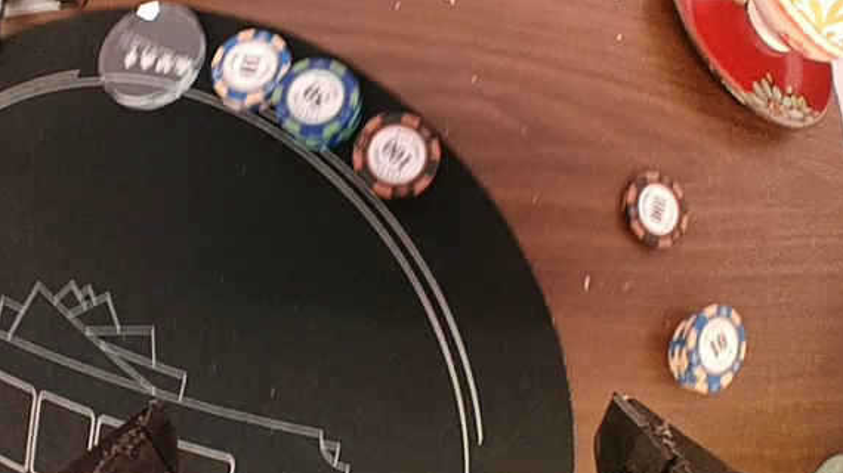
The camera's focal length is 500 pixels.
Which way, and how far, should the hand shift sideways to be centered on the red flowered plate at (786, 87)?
0.28 meters to the right or so.
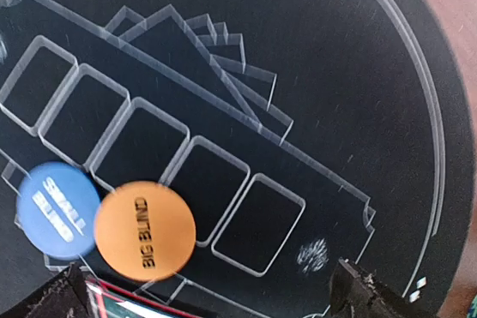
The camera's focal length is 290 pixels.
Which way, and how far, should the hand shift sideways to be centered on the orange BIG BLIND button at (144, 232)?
0.03 meters to the left or so.
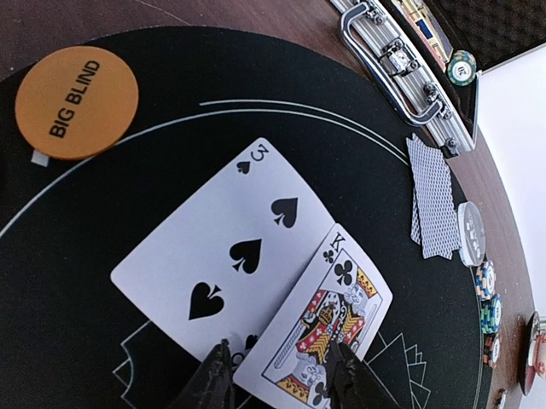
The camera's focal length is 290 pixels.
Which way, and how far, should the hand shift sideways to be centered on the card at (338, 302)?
0.03 meters to the right or so.
